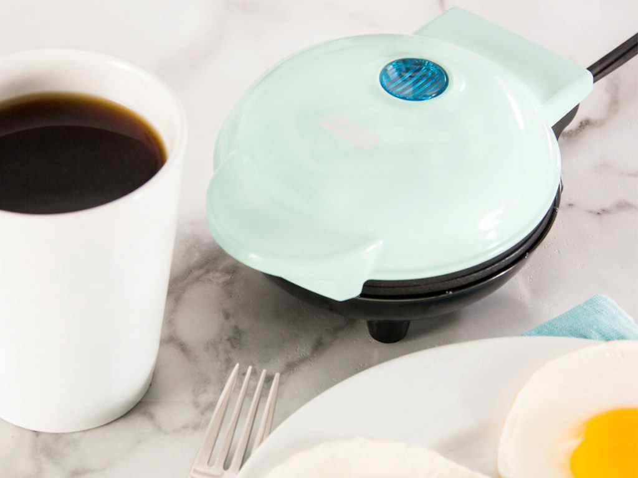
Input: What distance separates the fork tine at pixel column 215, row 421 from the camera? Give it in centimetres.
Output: 44.2 cm.
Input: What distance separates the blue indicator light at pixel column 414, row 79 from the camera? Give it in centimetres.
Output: 47.3 cm.
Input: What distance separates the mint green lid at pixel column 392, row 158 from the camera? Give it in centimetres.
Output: 44.3 cm.
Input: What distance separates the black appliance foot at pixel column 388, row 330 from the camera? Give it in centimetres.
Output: 47.5 cm.
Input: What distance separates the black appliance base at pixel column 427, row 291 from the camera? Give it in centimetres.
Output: 44.2 cm.
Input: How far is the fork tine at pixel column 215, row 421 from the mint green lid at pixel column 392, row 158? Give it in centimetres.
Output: approx 11.1 cm
